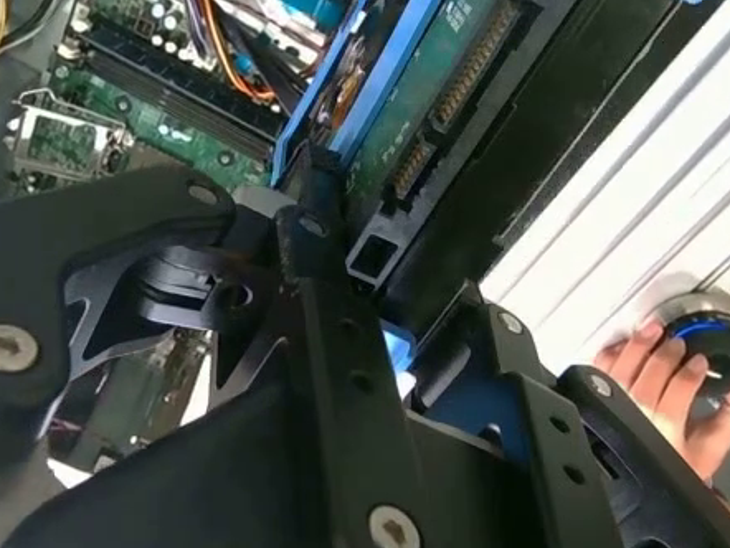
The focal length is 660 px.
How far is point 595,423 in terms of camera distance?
0.118 m

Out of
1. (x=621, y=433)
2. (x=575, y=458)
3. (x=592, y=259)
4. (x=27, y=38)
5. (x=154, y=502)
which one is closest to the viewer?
(x=154, y=502)

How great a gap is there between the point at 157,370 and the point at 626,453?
0.436m

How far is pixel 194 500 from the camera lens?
68 mm

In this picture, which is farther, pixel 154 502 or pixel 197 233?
pixel 197 233

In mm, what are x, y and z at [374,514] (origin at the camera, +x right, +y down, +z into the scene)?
(1, 25, 68)

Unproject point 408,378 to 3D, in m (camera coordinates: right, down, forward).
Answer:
(0.009, 0.021, 0.136)

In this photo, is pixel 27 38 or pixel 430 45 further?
pixel 27 38

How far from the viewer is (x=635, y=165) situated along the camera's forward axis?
0.447 meters

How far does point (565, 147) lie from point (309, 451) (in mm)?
72

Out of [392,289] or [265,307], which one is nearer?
[265,307]

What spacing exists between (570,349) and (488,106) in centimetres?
46.3

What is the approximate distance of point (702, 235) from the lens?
476 millimetres

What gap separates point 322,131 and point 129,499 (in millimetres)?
133

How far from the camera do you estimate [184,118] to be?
16.24 inches

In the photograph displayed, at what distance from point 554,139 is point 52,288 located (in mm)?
84

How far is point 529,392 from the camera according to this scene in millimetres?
103

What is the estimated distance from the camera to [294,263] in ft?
0.362

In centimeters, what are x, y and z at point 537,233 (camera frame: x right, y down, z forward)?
(12.5, -3.0, 48.2)

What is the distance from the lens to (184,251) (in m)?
0.108

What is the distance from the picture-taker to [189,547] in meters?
0.063

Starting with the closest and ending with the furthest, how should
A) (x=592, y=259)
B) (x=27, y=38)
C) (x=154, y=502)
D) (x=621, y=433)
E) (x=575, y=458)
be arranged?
(x=154, y=502)
(x=575, y=458)
(x=621, y=433)
(x=27, y=38)
(x=592, y=259)
